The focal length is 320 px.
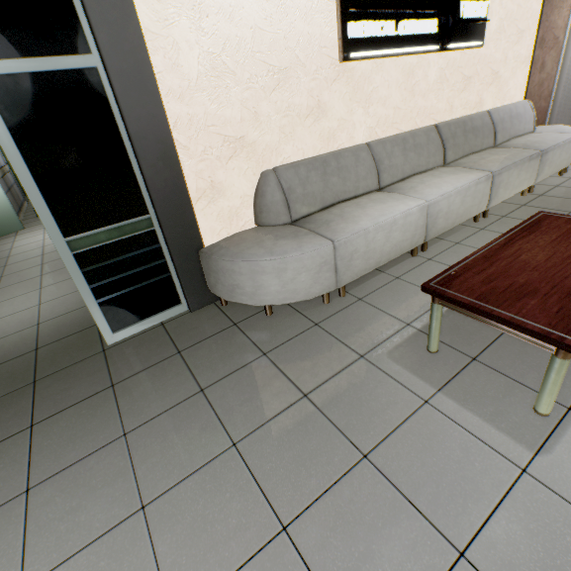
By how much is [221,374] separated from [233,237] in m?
1.18

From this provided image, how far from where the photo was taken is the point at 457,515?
1.37 m

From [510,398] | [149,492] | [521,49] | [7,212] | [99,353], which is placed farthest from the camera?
[7,212]

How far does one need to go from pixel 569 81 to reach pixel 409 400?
7121 mm

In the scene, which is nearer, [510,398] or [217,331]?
[510,398]

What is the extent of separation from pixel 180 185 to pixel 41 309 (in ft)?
7.67

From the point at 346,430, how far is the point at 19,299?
411 cm

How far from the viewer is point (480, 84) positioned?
4.30 m

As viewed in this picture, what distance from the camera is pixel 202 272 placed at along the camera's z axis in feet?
9.61

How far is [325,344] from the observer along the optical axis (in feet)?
7.80

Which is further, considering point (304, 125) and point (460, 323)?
point (304, 125)

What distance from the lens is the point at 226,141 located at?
2.64 meters

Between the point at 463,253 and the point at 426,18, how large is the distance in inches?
101

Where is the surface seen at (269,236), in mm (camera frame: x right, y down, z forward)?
(-133, -423, 2671)

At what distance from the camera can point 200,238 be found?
110 inches

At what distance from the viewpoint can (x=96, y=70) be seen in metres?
2.08

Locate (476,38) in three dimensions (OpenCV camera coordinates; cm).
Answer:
(240, -311, 384)

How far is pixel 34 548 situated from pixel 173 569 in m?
0.70

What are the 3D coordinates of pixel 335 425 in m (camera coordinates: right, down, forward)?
(0.29, 0.78, 1.81)

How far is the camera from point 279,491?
1.56 meters

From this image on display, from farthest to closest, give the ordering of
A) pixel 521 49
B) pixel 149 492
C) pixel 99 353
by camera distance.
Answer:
pixel 521 49 → pixel 99 353 → pixel 149 492

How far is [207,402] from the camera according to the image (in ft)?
6.83

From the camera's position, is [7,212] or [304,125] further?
[7,212]
